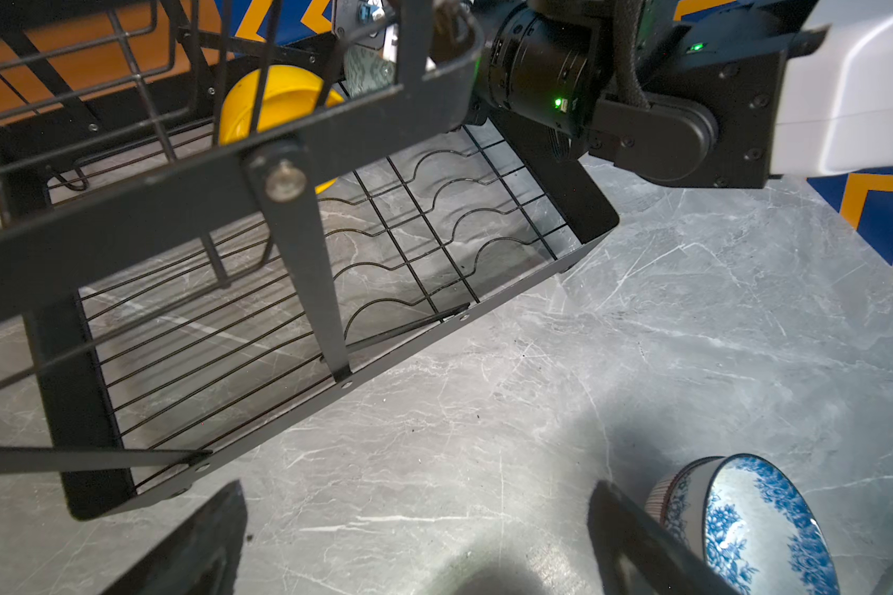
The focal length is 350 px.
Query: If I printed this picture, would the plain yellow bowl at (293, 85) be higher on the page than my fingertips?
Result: yes
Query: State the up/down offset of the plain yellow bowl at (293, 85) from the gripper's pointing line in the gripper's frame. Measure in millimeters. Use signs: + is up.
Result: 101
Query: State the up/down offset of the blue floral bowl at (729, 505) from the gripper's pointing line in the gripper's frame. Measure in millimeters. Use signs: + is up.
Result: -158
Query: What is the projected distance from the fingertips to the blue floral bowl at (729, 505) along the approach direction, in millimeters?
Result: 107
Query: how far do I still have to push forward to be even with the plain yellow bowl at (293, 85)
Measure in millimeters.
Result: 223
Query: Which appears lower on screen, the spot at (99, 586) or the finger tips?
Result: the spot at (99, 586)
